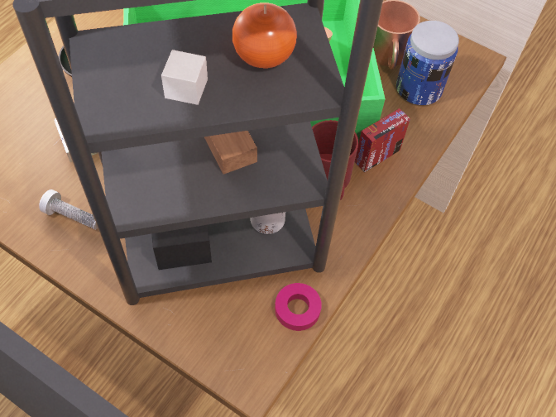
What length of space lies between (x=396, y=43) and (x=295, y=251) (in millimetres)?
420

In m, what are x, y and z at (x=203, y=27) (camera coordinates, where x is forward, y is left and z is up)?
(0.761, 0.082, 0.201)

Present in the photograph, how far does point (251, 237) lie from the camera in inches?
40.83

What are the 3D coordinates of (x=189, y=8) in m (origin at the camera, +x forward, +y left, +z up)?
(1.239, 0.161, 0.361)

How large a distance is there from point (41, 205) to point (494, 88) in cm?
95.8

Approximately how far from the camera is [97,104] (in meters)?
0.700

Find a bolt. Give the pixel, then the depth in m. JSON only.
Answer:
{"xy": [64, 208], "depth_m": 1.038}

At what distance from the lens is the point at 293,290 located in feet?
3.255

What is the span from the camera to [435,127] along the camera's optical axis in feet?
3.871

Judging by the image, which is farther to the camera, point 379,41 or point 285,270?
point 379,41

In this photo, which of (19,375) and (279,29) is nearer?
(279,29)

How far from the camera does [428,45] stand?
110.3 centimetres

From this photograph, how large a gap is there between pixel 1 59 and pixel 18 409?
1.103 metres

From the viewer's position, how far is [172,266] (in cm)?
100.0

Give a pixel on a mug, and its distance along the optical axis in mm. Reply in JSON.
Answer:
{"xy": [394, 21], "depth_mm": 1263}

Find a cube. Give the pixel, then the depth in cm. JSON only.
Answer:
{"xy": [184, 77], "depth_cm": 67.6}

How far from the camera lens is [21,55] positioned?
1.230m

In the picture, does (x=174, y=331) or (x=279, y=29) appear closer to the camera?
(x=279, y=29)

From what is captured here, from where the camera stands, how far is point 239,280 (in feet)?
3.336

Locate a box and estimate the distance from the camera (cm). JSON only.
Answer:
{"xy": [381, 140], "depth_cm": 107.2}

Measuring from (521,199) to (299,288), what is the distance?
114.3cm
